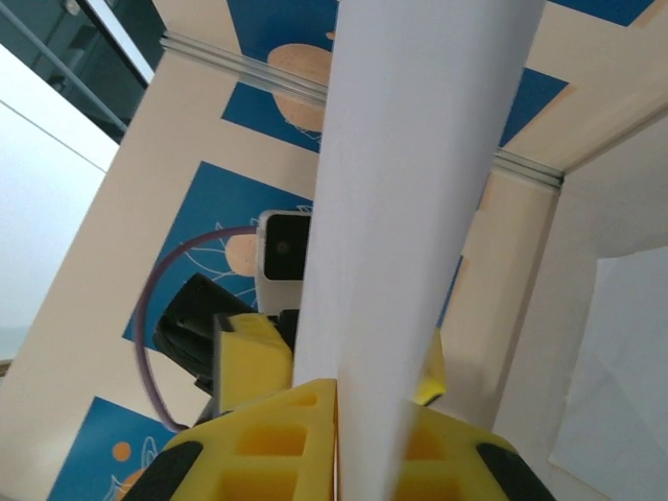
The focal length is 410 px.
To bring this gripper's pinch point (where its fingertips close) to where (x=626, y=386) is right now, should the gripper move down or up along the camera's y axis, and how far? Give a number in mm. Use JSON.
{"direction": "down", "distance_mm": 125}

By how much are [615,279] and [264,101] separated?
758 millimetres

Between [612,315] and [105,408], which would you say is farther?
[105,408]

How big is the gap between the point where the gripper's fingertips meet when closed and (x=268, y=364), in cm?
7.9

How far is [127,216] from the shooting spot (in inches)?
34.26

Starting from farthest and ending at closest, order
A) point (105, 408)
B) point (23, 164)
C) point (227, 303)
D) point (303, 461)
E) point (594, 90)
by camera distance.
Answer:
point (23, 164) > point (105, 408) > point (594, 90) > point (227, 303) > point (303, 461)

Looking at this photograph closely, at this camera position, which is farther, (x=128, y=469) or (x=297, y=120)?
(x=297, y=120)

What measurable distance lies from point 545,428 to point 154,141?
919 millimetres

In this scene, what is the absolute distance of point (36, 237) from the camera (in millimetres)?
2007

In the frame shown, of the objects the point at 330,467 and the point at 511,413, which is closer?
the point at 330,467

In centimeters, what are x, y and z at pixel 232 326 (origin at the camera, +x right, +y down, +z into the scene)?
(-4.7, 3.6, 19.5)

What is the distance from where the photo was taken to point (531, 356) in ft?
2.320

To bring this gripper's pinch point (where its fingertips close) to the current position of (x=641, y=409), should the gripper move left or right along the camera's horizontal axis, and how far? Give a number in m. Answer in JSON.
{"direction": "right", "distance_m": 0.336}

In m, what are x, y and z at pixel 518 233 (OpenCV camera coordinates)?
(0.407, -0.038, 0.893)

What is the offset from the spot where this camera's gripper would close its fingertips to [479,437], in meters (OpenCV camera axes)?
(0.022, -0.004, -0.029)

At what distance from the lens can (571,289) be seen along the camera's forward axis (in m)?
0.663

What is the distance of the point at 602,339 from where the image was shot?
1.789 ft

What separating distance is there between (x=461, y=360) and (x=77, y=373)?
0.774 meters

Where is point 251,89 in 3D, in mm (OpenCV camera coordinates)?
(-185, -368, 932)

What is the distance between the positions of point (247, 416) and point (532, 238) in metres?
0.937

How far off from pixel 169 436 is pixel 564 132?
947mm

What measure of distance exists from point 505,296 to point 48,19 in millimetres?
2864

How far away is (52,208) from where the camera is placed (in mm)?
2089

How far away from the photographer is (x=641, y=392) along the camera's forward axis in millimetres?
451

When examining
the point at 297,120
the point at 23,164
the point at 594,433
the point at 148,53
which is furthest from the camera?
the point at 148,53

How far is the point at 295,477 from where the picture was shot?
0.188ft

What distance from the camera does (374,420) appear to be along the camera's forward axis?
68mm
